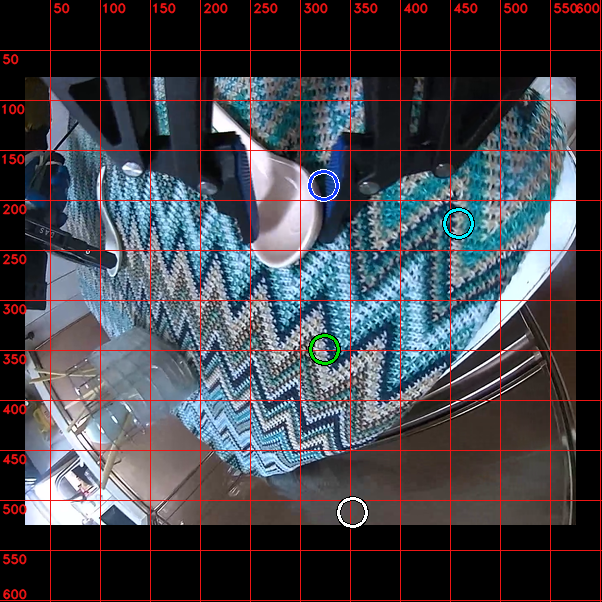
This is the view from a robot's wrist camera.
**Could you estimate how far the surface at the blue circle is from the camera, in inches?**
4.4

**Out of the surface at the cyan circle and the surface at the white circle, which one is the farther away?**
surface at the white circle

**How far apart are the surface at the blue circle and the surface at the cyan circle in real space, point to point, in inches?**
2.6

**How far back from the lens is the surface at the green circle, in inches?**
6.2

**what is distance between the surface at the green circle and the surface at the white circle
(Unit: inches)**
6.2

